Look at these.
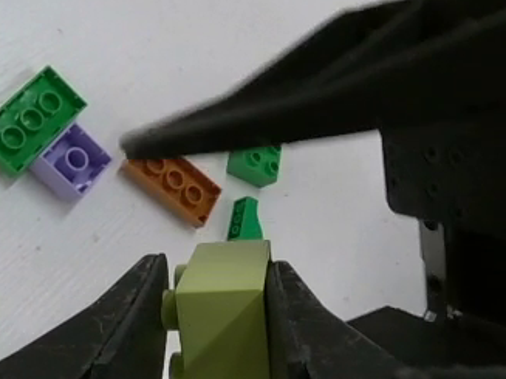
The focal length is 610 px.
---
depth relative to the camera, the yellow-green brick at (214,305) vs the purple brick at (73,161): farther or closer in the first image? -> Closer.
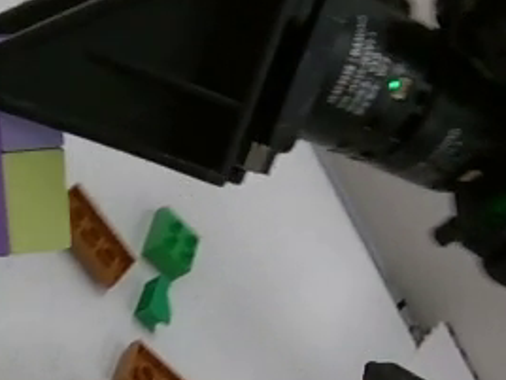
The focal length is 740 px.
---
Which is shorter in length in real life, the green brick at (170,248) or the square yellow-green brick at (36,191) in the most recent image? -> The square yellow-green brick.
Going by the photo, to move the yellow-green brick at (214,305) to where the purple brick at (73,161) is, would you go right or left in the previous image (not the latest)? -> Left.
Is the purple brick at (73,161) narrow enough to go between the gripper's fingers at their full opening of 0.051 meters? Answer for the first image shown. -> Yes.
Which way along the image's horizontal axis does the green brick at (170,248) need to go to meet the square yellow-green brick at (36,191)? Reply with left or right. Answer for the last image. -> Left.
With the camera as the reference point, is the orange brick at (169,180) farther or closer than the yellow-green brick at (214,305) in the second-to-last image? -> Farther.
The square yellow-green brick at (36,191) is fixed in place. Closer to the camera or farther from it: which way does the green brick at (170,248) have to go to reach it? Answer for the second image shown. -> Closer.
